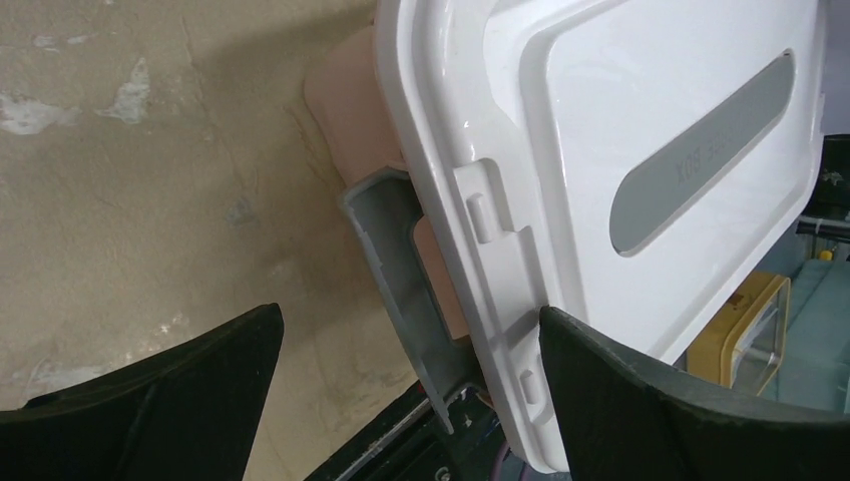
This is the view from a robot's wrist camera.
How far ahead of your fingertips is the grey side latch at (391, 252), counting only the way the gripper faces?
0.4 inches.
